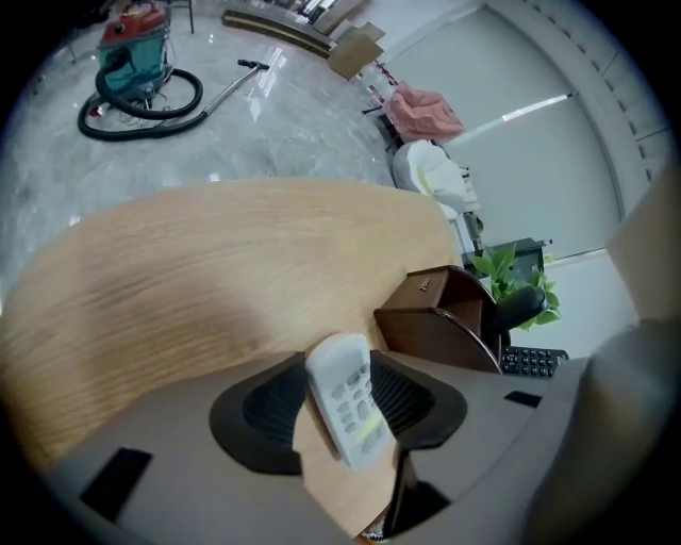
Q: Identify whichever of the surface at (478, 204) and the white remote lies farther from the camera.
A: surface at (478, 204)
Q: What's the spatial distance between the surface at (245, 304) and the surface at (233, 316)? (in mm) A rough figure will do.
A: 10
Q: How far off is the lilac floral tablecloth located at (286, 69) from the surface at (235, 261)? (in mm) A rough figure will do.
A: Not in the image.
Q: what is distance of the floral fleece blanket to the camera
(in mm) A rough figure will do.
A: No floral fleece blanket in view.
